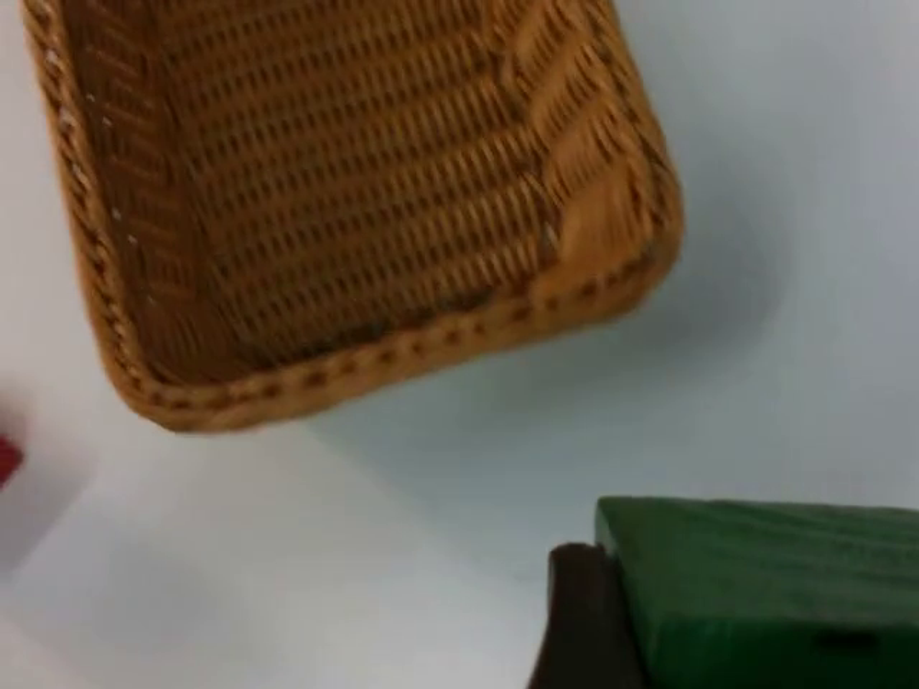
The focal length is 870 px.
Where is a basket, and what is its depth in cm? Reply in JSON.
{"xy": [333, 200], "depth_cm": 34.8}
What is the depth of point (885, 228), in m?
0.348
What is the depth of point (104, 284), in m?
0.286
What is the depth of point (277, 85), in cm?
36.1
